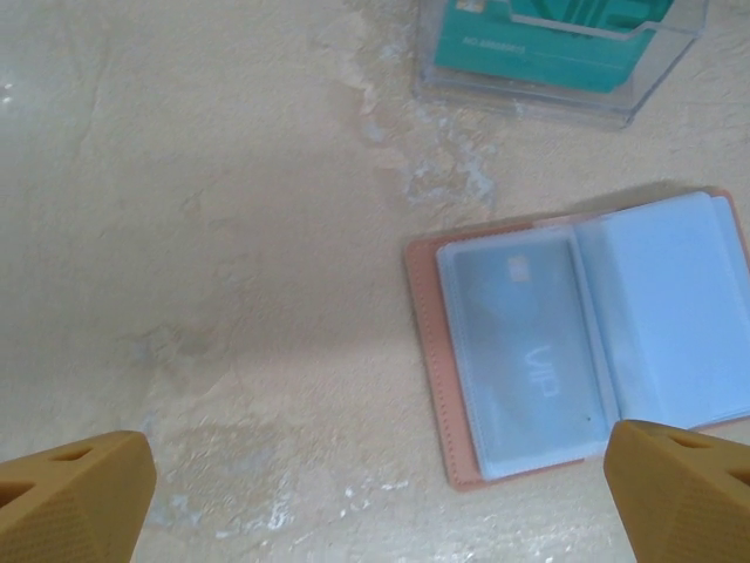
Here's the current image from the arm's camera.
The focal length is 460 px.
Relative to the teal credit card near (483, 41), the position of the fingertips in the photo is lower.
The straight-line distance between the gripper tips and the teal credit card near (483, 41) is 17.0 cm.
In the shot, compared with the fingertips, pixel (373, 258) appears higher.
